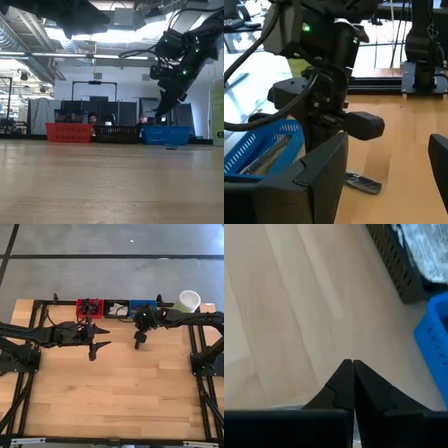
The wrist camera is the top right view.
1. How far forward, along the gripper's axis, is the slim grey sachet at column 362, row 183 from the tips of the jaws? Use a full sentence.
Only counting the approach direction, the slim grey sachet at column 362, row 183 is forward of the fingertip plane by 8.8 inches.
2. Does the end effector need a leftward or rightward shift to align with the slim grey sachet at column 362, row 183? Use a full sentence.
From the hand's current position, the slim grey sachet at column 362, row 183 is to the left.
